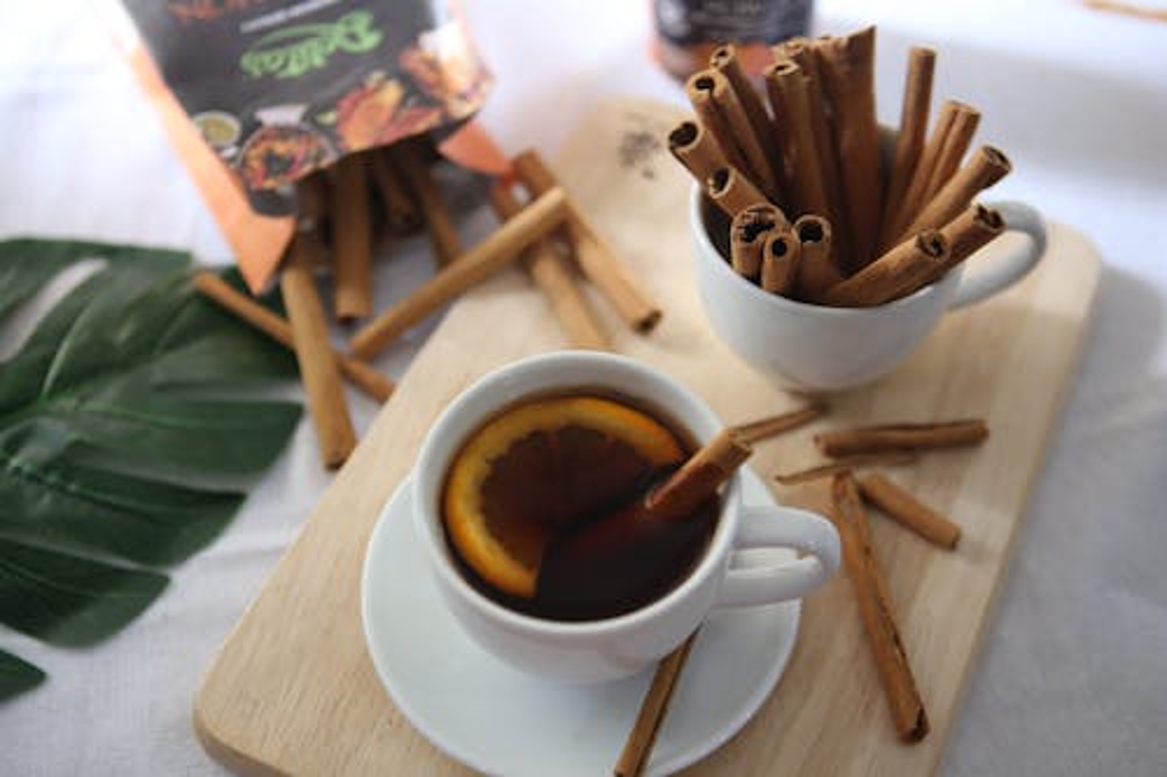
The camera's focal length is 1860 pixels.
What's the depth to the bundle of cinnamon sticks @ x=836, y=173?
Close to 0.604 metres.
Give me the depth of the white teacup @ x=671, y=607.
Its depth is about 0.495 metres.
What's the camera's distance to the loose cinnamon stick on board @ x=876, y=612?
The depth is 0.562 metres.
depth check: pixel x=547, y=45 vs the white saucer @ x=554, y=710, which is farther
Pixel x=547, y=45 lies farther out.
